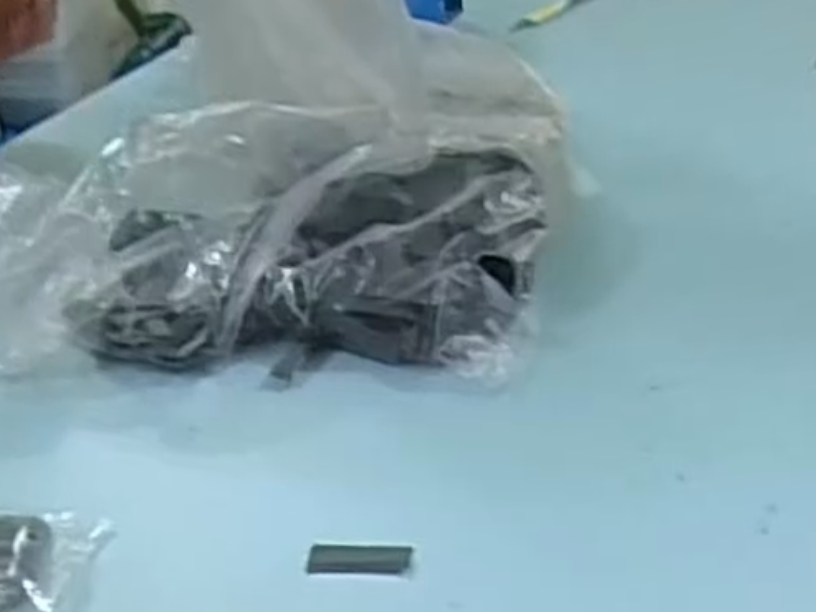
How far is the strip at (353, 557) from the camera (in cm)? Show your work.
Endpoints: (306, 558), (412, 561)
Actual span ≈ 5.1 cm
Span in the image = √((412 − 306)² + (561 − 558)²) = 106 px
Focal length ≈ 1120 px
Distance = focal length × actual span / span in the image = 1120 × 5.1 / 106 = 53.9 cm
